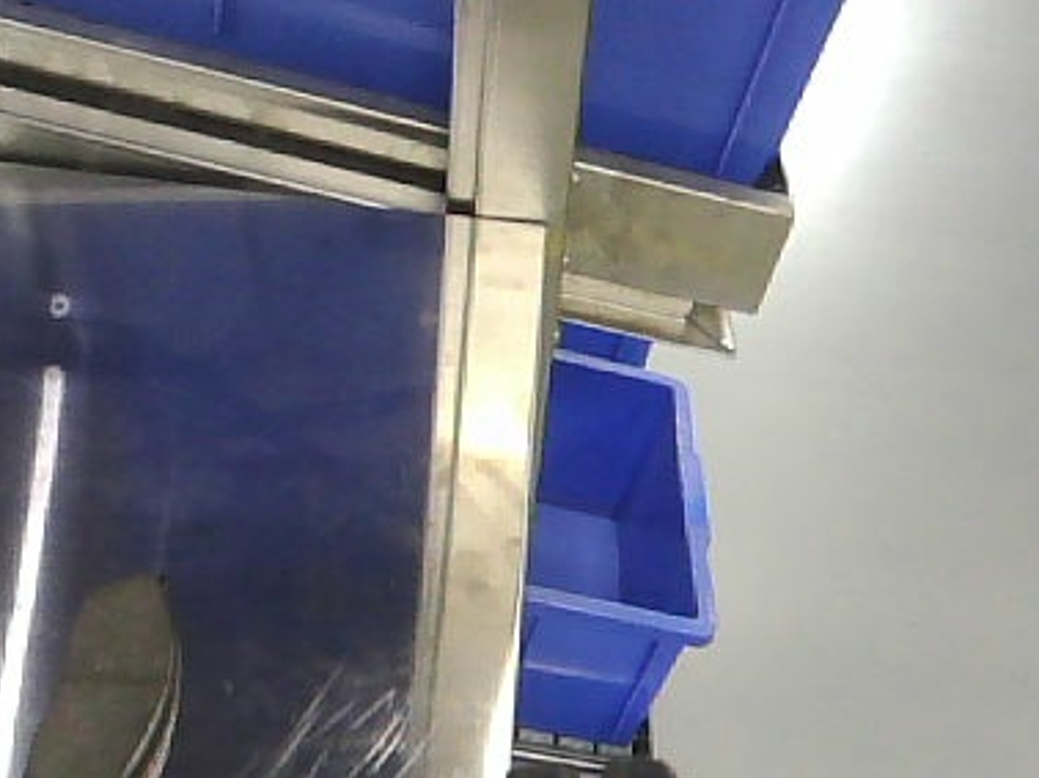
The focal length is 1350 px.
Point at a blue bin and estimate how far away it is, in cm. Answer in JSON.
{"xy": [617, 608], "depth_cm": 107.2}
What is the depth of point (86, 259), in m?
0.64
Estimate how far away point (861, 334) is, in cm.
215.6
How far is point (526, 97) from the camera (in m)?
0.67
